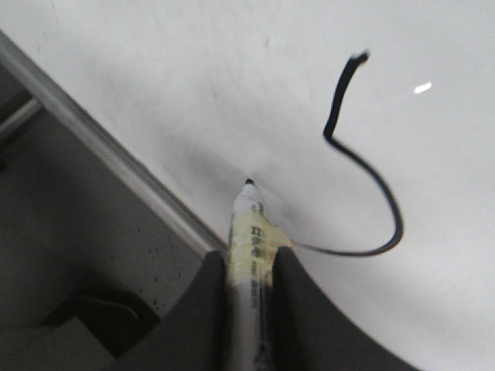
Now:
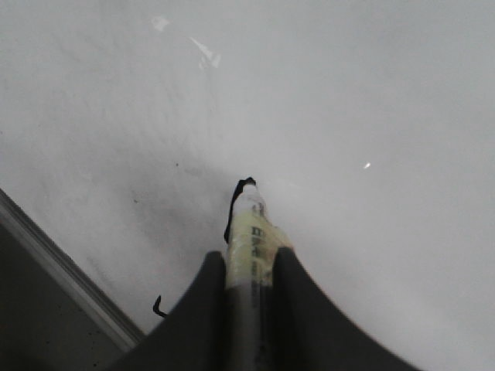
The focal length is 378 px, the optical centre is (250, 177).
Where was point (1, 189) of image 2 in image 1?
[65, 91]
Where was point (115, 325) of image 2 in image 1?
[196, 235]
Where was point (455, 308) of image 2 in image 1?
out of view
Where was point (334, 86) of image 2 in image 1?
out of view
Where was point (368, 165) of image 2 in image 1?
out of view
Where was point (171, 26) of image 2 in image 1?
out of view
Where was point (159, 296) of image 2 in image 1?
hidden
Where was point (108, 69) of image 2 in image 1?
out of view
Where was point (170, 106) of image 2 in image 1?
out of view
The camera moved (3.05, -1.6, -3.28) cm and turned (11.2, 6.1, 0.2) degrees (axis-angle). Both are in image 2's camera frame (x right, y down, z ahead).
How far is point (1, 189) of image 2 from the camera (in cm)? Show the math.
Same point in image 1: (65, 91)
Lens distortion: small
With the camera's turn undone = (65, 91) rotated by (-11.2, -6.1, -0.2) degrees = (18, 164)
Disparity in y = 164 - 189 = -25 px
Pixels from centre = 164 - 177 = -13 px
Depth = (focal length × move down - pixels from centre × move ahead) / disparity = (378 × (-1.6) - (-13) × (-3.28)) / (-25) = (-604.8 - 42.64) / (-25) = -647.44 / (-25) = 25.9 cm
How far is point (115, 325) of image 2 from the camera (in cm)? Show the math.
Same point in image 1: (196, 235)
Lens distortion: small
With the camera's turn undone = (196, 235) rotated by (-11.2, -6.1, -0.2) degrees = (150, 317)
Disparity in x = 150 - 115 = 35 px
Pixels from centre = 150 - 250 = -100 px
Depth = (focal length × move right - pixels from centre × move ahead) / disparity = (378 × 3.05 - (-100) × (-3.28)) / 35 = (1152.9 - 328) / 35 = 824.9 / 35 = 23.6 cm
